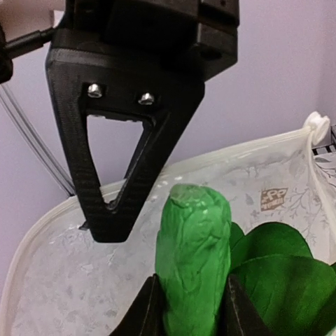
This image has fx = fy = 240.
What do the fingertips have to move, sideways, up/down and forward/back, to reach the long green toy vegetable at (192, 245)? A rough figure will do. Right by 0 cm / up by 3 cm / back by 1 cm
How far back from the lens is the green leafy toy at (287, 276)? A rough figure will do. 11 cm
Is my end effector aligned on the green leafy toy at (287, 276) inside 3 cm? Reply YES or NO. NO
